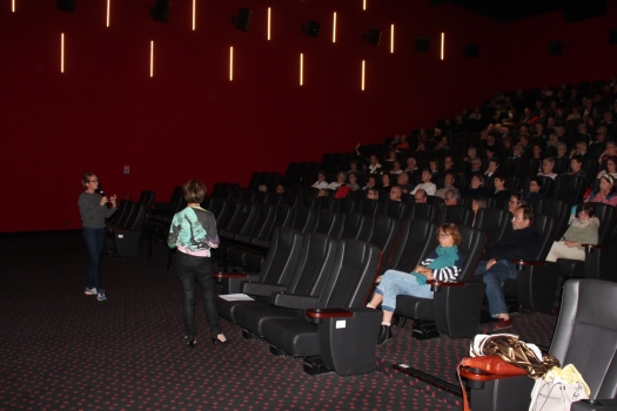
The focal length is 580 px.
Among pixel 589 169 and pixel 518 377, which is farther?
pixel 589 169

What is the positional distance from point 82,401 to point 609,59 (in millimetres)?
14089

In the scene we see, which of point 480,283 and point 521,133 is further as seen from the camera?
point 521,133

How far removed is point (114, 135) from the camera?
406 inches

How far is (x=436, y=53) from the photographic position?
14.4 meters

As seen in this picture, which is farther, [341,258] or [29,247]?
[29,247]

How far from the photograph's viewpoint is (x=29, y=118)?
9.60 m

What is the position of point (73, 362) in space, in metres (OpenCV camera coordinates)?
(-1.50, 1.00, 3.65)

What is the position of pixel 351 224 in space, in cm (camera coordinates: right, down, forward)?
(43, 19, 563)

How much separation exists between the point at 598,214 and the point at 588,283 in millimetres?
3321

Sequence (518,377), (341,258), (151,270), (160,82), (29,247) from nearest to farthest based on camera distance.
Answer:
1. (518,377)
2. (341,258)
3. (151,270)
4. (29,247)
5. (160,82)

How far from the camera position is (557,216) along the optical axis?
5.50m

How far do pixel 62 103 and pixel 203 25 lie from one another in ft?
9.88

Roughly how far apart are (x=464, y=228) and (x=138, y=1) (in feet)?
26.9

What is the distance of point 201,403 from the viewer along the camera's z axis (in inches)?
120

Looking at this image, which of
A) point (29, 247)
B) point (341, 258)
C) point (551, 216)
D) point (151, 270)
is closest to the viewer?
point (341, 258)

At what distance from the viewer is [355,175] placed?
31.6ft

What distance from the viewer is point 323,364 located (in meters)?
3.46

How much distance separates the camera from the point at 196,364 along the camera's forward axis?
3.65 m

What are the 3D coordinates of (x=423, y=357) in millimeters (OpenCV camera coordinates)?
(749, 990, 3740)

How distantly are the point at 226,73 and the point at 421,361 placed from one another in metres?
8.74

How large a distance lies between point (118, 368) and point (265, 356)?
935mm

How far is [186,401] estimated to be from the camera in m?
3.06
